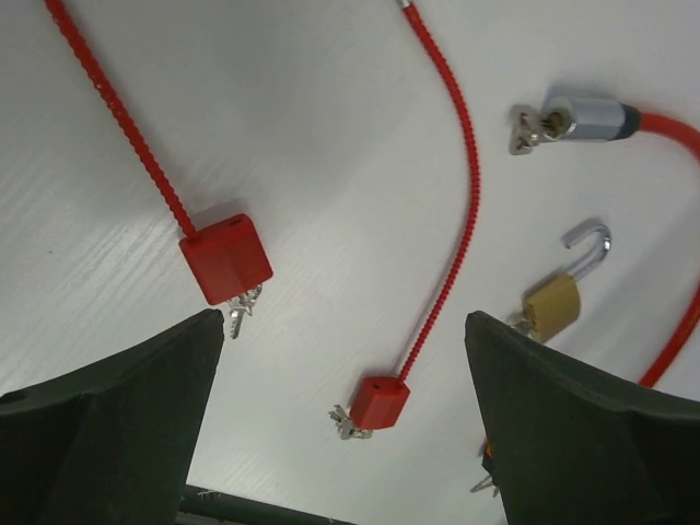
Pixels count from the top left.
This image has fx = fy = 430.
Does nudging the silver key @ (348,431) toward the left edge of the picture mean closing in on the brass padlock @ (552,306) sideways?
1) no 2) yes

1

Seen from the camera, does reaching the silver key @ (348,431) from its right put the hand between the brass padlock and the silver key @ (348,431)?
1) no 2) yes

2

